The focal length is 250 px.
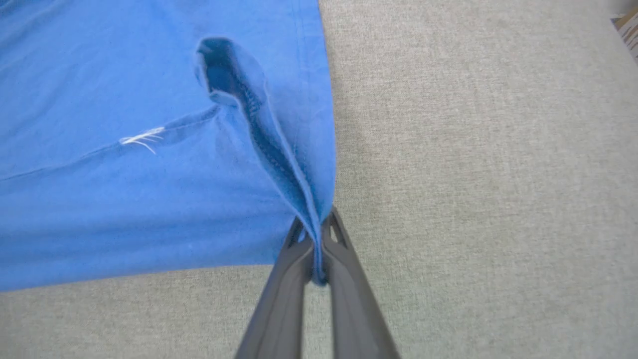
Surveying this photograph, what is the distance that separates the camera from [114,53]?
16.6 centimetres

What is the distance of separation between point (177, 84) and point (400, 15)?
167 millimetres

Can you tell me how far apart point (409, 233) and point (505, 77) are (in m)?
0.131

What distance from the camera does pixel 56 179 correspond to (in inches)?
5.76

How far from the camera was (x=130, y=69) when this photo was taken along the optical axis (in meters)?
0.163

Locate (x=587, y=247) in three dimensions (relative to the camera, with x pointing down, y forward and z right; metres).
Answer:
(0.043, 0.142, 0.165)

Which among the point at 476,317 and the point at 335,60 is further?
the point at 335,60

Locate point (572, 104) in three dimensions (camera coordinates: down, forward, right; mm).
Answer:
(-51, 163, 179)

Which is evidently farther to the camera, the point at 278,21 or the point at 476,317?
the point at 278,21

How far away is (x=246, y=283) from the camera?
0.143 m

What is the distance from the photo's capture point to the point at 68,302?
145 mm

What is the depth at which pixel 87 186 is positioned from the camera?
0.145m

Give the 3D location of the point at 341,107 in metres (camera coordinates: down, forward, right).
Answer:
(-0.045, 0.159, 0.015)

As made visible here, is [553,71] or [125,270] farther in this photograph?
[553,71]

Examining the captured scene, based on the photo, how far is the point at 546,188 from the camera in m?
0.148

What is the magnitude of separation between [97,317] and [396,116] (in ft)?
0.735

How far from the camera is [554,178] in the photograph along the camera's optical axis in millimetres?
149

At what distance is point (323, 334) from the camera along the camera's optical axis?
13.8 cm

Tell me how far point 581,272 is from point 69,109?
344 mm

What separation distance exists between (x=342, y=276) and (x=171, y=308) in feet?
0.430

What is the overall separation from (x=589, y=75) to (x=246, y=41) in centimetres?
25.3
